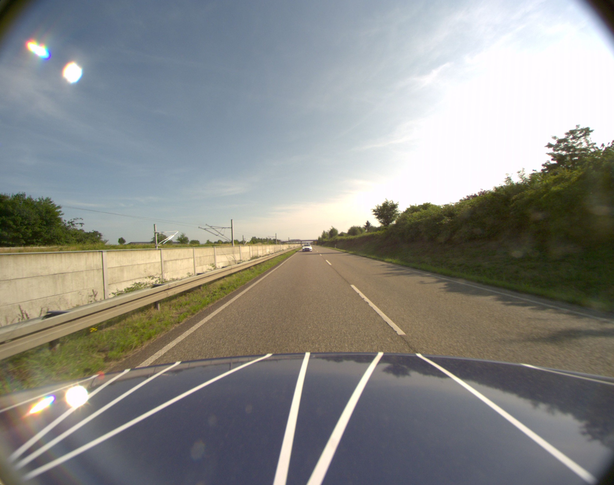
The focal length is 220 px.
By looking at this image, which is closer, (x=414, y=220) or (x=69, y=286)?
(x=69, y=286)

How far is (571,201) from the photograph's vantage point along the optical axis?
841 centimetres

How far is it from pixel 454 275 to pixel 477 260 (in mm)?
4170

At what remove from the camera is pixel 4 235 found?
35066 mm

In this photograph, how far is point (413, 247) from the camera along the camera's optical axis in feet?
67.3

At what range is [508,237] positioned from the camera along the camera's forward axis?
40.8 ft

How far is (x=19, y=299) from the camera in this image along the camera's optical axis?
9048mm

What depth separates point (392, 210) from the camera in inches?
1373

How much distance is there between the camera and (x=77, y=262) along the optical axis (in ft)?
37.4

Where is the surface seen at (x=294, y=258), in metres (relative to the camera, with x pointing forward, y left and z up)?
(24.29, 1.52, -1.49)

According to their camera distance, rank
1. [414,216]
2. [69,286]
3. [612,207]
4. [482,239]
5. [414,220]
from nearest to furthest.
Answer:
[612,207] → [69,286] → [482,239] → [414,220] → [414,216]

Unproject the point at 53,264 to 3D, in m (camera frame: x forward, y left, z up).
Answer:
(10.32, 12.21, -0.95)

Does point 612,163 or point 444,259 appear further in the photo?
point 444,259

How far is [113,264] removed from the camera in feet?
44.1

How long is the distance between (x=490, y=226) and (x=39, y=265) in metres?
24.8

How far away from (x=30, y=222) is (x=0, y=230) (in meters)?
3.41

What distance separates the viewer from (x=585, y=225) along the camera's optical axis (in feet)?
28.2

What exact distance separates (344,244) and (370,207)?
20859 mm

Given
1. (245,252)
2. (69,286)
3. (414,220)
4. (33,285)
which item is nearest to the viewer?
(33,285)

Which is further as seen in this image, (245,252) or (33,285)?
(245,252)

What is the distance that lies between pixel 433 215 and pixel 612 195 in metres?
14.0

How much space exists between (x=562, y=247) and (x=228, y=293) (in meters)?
13.3

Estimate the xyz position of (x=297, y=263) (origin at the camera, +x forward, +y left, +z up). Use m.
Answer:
(18.38, 0.89, -1.55)
